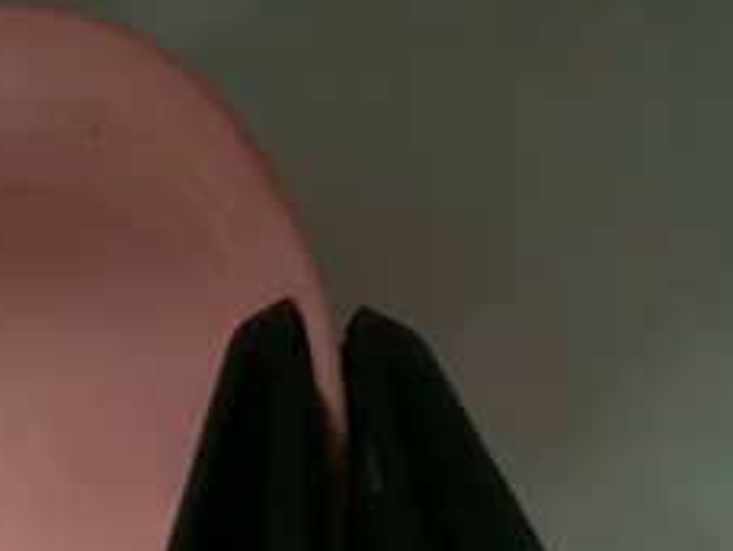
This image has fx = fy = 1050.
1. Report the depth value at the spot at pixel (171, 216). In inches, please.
5.6 inches
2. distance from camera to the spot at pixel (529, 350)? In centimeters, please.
21.2 centimeters
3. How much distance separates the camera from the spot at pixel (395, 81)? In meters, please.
0.265 meters
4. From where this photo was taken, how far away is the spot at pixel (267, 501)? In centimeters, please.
8.9 centimeters
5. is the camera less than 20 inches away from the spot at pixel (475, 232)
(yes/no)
Yes
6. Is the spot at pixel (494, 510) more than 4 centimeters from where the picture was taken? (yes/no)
Yes
